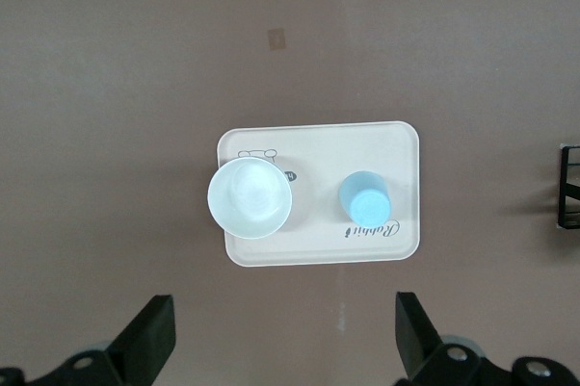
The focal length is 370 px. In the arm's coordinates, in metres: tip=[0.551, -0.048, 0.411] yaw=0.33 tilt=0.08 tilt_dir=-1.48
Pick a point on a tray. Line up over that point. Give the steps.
Tray: pixel (317, 141)
Where the gripper would land: (309, 154)
Offset right in the image ~ 0.013 m
Offset up in the image ~ 0.020 m
Image right, in the arm's axes = (cos(yaw), sin(yaw)) = (cos(0.33), sin(0.33)) = (0.946, 0.324)
Image up, in the arm's axes = (-sin(yaw), cos(yaw)) = (-0.324, 0.946)
Move = offset right * image right + offset up * image up = 0.013 * (0.946, 0.324) + 0.020 * (-0.324, 0.946) = (0.006, 0.023) m
New position = tip + move = (0.551, -0.048) + (0.006, 0.023) = (0.557, -0.025) m
Distance to move = sqrt(0.006**2 + 0.023**2) = 0.024 m
Lined up already (within 0.02 m)? 0.024 >= 0.02, so no
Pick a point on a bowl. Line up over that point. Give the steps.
Bowl: pixel (250, 198)
Where the gripper would land: (309, 154)
Offset right in the image ~ -0.091 m
Offset up in the image ~ -0.065 m
Image right, in the arm's axes = (cos(yaw), sin(yaw)) = (cos(0.33), sin(0.33)) = (0.946, 0.324)
Image up, in the arm's axes = (-sin(yaw), cos(yaw)) = (-0.324, 0.946)
Move = offset right * image right + offset up * image up = -0.091 * (0.946, 0.324) + (-0.065) * (-0.324, 0.946) = (-0.065, -0.091) m
New position = tip + move = (0.551, -0.048) + (-0.065, -0.091) = (0.486, -0.139) m
Distance to move = sqrt((-0.065)**2 + (-0.091)**2) = 0.112 m
Lined up already (within 0.02 m)? 0.112 >= 0.02, so no
